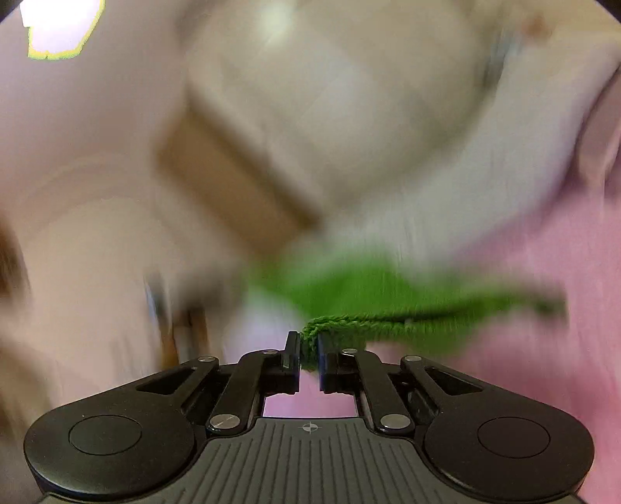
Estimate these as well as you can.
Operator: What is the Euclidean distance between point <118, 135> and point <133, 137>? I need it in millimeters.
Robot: Roughly 121 millimeters in a straight line.
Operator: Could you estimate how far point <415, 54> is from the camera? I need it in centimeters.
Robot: 138 centimeters or so.
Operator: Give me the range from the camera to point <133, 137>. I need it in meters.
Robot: The depth is 1.56 meters.
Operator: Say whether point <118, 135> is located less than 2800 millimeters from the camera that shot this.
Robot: Yes
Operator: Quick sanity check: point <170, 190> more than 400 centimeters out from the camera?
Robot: No
